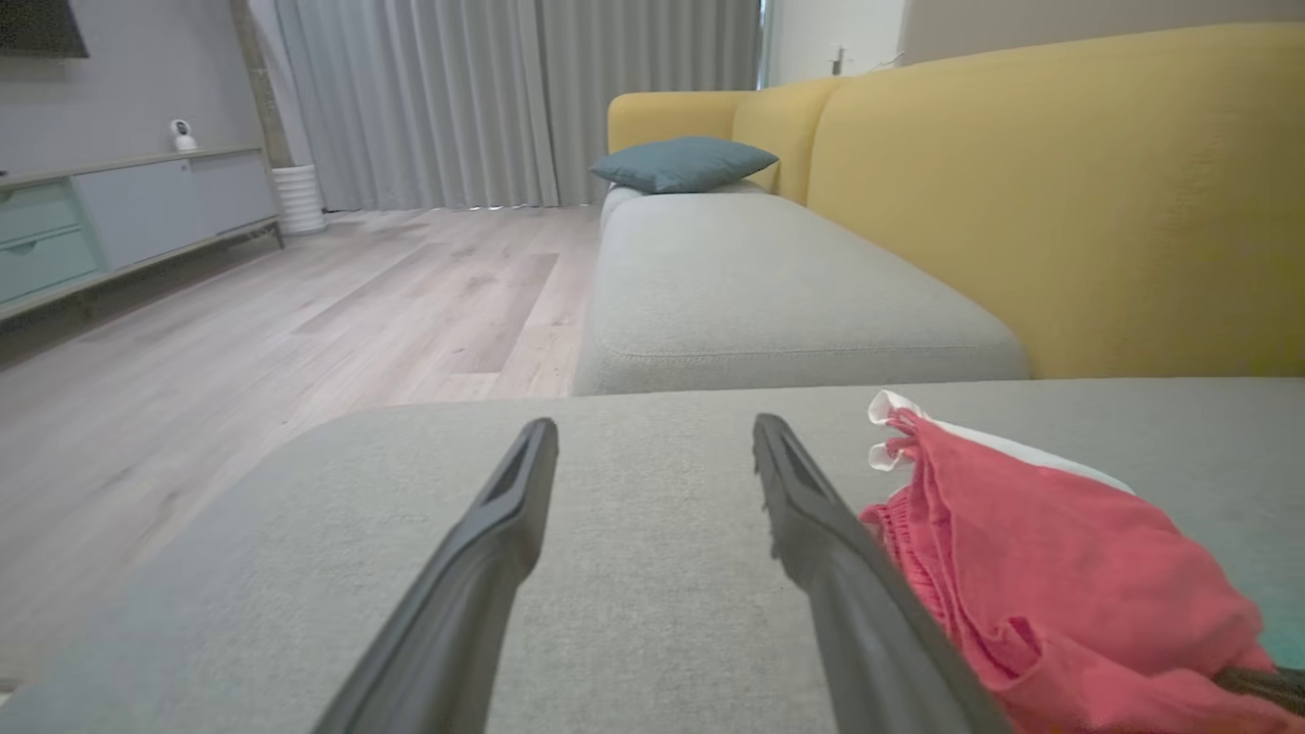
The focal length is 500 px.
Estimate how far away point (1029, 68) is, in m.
0.672
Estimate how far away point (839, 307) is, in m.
0.625
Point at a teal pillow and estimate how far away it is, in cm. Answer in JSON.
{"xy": [682, 164], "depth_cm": 155.0}
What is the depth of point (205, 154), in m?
2.034
